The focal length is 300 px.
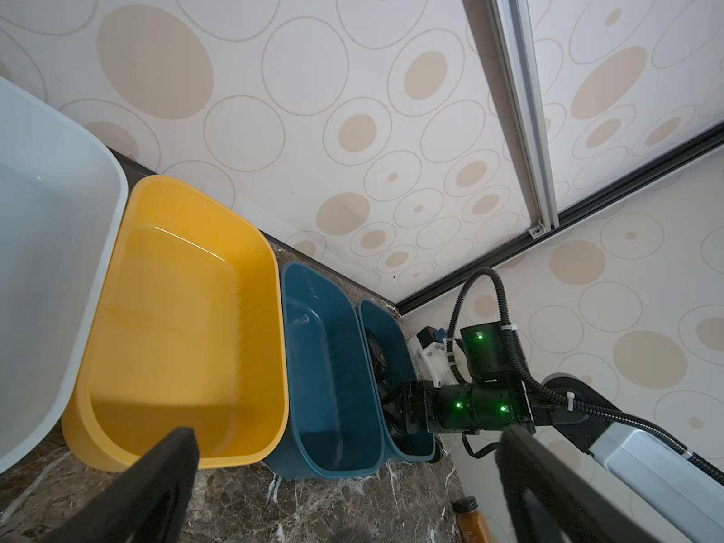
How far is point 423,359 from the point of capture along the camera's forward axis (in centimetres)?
49.4

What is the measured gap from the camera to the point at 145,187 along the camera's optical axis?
0.260 m

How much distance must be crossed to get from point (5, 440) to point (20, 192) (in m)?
0.189

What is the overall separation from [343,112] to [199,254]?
0.848 ft

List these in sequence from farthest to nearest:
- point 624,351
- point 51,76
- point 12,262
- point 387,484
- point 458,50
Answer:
1. point 624,351
2. point 387,484
3. point 458,50
4. point 51,76
5. point 12,262

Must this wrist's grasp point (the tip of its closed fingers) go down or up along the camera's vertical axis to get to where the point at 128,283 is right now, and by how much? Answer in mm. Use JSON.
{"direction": "up", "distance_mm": 40}

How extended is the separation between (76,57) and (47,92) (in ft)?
0.163

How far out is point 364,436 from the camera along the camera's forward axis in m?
0.402

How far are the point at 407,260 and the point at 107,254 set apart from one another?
637mm

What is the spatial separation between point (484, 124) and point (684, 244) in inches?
20.32

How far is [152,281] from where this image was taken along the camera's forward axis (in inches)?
11.34

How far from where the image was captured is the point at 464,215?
2.232 feet

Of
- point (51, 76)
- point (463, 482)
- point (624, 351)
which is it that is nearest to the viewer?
point (51, 76)

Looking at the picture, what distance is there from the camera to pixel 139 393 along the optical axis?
9.26 inches

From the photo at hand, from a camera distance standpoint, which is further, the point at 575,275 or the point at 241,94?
the point at 575,275

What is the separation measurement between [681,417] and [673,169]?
0.472 meters

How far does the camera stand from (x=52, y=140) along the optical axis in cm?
22.9

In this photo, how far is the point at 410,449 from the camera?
501 millimetres

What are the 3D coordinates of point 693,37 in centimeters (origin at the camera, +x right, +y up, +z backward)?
(48.6, 32.3, -47.4)

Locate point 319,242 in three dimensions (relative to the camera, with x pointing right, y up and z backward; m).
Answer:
(-0.088, 0.055, -0.617)

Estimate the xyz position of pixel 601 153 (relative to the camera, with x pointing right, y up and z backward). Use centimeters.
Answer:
(47.7, 22.1, -63.4)

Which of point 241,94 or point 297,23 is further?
point 241,94

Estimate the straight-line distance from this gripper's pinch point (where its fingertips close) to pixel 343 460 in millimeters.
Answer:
338

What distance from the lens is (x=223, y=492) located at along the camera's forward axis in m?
0.259

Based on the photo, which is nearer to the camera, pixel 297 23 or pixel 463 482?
pixel 297 23

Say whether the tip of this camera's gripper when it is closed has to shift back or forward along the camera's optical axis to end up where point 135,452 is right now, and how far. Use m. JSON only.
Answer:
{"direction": "forward", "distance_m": 0.120}

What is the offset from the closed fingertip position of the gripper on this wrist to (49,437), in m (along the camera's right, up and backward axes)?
(-0.198, -0.051, -0.090)
